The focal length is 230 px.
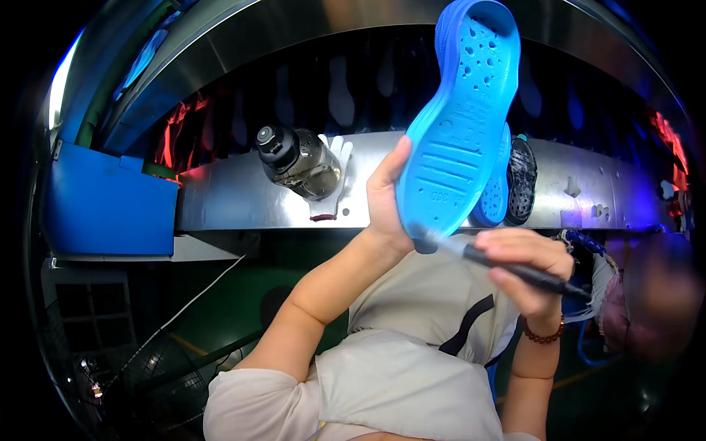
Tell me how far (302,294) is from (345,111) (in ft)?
1.656

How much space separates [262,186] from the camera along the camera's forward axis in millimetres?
582

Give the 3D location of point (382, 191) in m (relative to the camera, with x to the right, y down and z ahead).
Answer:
(0.016, -0.037, 0.199)

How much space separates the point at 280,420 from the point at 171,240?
81.9cm

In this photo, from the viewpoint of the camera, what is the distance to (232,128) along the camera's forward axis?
0.658 meters

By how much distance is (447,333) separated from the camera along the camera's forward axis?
333 millimetres

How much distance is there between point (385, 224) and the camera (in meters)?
0.210

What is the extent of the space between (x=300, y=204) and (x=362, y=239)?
1.191 ft

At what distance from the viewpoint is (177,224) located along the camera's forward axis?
66.3 centimetres

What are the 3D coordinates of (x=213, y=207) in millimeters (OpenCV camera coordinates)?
(-491, -83, 618)

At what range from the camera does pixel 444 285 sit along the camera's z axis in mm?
374

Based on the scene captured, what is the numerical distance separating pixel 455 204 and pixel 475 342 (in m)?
0.295

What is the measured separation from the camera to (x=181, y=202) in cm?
66.1

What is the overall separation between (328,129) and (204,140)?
1.858 ft

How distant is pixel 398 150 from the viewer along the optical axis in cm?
17.8

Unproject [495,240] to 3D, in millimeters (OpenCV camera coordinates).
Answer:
(107, 6, 162)

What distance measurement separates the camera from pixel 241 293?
1315 millimetres

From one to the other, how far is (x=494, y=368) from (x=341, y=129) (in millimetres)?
841
